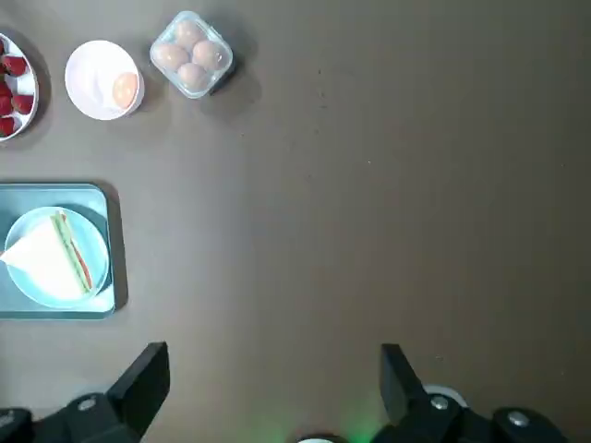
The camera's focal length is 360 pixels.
> What's the distance to the sandwich from the camera position? No need to be exact. Write "NOT_FOUND" for anything that's not in the picture.
I'd estimate 593 millimetres.
> what is distance of pixel (480, 269) to the camera
No need to be exact.
Its depth is about 628 millimetres.
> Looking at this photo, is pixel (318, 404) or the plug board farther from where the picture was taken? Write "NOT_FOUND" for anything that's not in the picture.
NOT_FOUND
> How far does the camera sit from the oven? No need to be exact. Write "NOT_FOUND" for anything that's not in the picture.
NOT_FOUND
